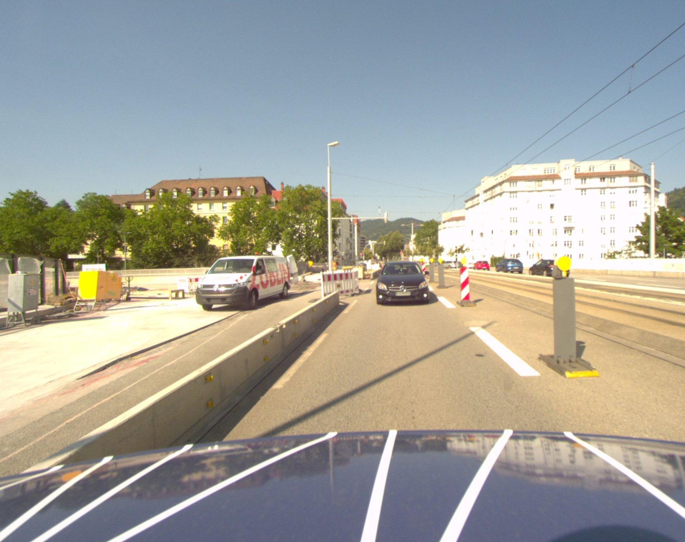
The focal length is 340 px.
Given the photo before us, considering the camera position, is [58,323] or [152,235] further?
[152,235]

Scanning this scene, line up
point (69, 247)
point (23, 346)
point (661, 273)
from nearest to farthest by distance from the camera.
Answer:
point (23, 346)
point (661, 273)
point (69, 247)

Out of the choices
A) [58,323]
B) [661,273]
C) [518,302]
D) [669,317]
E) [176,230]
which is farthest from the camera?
[176,230]

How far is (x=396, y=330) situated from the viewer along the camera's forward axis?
781cm

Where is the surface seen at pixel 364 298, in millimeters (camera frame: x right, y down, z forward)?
(1058, 1154, 14549)

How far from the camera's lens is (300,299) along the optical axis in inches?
607

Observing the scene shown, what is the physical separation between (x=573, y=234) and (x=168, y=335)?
81.8m

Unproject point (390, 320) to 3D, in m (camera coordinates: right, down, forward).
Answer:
(1.37, 1.32, 9.07)

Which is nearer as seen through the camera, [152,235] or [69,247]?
[152,235]

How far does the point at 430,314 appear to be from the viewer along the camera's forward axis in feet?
31.6

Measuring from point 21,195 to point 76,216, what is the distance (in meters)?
12.1

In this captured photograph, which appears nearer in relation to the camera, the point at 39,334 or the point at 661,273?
the point at 39,334

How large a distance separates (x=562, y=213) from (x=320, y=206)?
53.3m

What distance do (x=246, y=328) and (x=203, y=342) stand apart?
1.50 metres

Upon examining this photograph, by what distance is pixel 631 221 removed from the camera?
64.5 meters

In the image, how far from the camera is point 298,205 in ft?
207

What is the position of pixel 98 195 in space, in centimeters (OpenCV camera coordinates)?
(-4780, -1519, 7664)

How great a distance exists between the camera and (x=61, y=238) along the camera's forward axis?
75.9 m

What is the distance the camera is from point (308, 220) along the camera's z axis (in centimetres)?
6680

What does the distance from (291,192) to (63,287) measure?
156 feet

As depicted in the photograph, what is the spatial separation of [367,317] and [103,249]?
278ft

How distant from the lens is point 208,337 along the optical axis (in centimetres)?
859

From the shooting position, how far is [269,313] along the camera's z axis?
11758 millimetres
